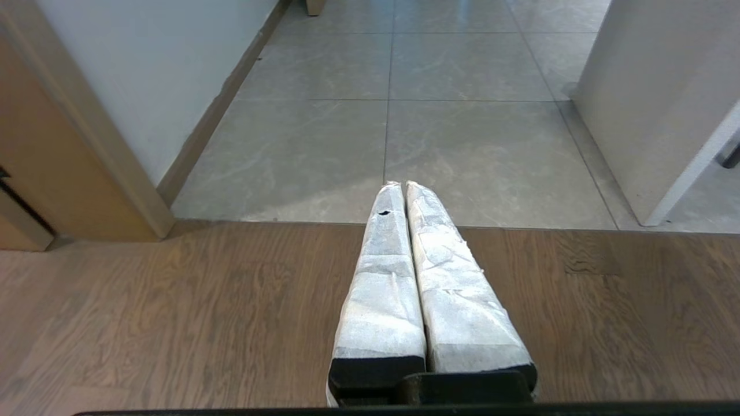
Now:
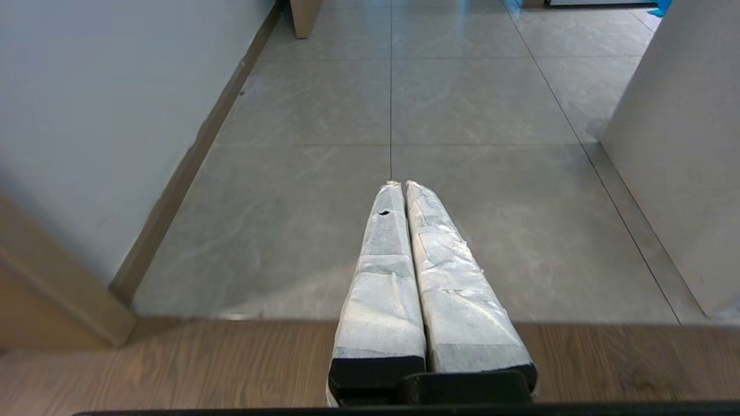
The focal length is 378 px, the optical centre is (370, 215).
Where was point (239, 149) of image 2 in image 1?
[257, 102]
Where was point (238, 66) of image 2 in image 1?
[256, 35]
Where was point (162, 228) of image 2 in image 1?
[193, 158]
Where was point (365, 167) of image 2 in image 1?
[365, 116]
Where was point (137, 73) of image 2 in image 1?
[177, 24]
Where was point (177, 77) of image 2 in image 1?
[207, 34]
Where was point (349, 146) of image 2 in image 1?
[352, 100]
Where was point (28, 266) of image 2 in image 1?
[105, 150]
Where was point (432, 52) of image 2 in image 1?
[430, 27]
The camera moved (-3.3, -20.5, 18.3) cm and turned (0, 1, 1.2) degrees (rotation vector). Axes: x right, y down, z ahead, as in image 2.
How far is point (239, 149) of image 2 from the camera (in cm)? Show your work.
Match in image 1: (257, 102)
Lens distortion: small
With the camera's turn undone = (257, 102) rotated by (0, -1, -1.2) degrees = (247, 104)
Disparity in y = 104 − 149 = -45 px
Pixels from centre = 104 − 215 = -111 px
Depth = (focal length × move down − pixels from centre × move ahead) / disparity = (378 × (-20.5) − (-111) × 18.3) / (-45) = (-7749 − (-2031.3)) / (-45) = -5717.7 / (-45) = 127.1 cm
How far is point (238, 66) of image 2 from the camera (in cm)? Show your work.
Match in image 1: (256, 35)
Lens distortion: small
With the camera's turn undone = (256, 35) rotated by (0, -1, -1.2) degrees = (245, 37)
Disparity in y = 37 − 66 = -29 px
Pixels from centre = 37 − 215 = -178 px
Depth = (focal length × move down − pixels from centre × move ahead) / disparity = (378 × (-20.5) − (-178) × 18.3) / (-29) = (-7749 − (-3257.4)) / (-29) = -4491.6 / (-29) = 154.9 cm
